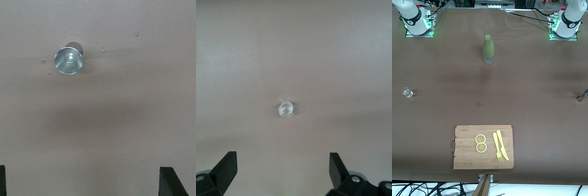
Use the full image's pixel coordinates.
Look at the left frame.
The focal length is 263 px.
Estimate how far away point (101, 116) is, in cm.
59.6
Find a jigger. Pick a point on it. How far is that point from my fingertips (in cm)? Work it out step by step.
Where the fingertips would meet: pixel (83, 171), depth ≈ 16.4 cm
Jigger: pixel (67, 59), depth ≈ 44.9 cm
Ahead = object depth - fingertip depth = 44.9 - 16.4 = 28.5 cm
Right of the fingertips ≈ -4.6 cm
Down from the fingertips ≈ -8.5 cm
Total distance = √(ahead² + right² + down²) = √(28.5² + (-4.6)² + (-8.5)²) = 30.1 cm
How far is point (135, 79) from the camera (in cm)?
57.8
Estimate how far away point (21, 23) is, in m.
0.54
